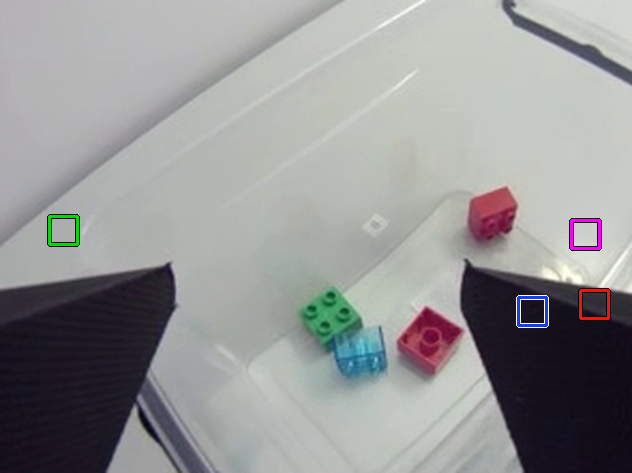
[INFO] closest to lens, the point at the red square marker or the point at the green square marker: the point at the red square marker
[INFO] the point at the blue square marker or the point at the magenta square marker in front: the point at the blue square marker
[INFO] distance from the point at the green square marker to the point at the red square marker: 0.476 m
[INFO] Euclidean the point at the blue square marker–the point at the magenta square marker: 0.319 m
